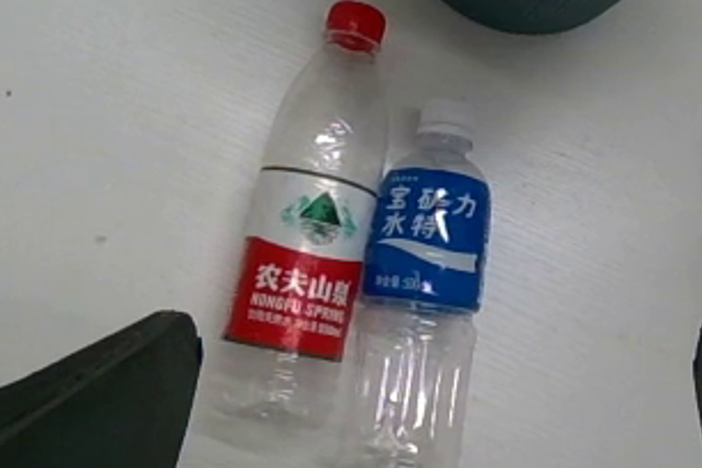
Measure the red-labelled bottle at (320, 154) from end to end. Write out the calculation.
Real span ~ 22.2 cm
Edges: (265, 419), (352, 4)
Span in pixels = sqrt((352 - 265)**2 + (419 - 4)**2) = 424 px
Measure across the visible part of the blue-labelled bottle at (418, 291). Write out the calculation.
Real span ~ 6.2 cm
Edges: (363, 284), (481, 299)
Span in pixels = sqrt((481 - 363)**2 + (299 - 284)**2) = 119 px
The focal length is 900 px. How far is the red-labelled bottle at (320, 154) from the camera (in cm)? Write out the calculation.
Distance from the camera = focal length * real span / span in pixels = 900 * 22.2 / 424 = 47.1 cm
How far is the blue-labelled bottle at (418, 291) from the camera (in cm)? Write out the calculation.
Distance from the camera = focal length * real span / span in pixels = 900 * 6.2 / 119 = 46.9 cm
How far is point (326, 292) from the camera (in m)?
0.450
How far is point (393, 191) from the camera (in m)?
0.475
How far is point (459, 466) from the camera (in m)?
0.515
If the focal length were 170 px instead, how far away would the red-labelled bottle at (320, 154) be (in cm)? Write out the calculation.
Distance from the camera = focal length * real span / span in pixels = 170 * 22.2 / 424 = 8.9 cm
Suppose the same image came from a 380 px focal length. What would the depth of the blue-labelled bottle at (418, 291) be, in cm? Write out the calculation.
Distance from the camera = focal length * real span / span in pixels = 380 * 6.2 / 119 = 19.8 cm
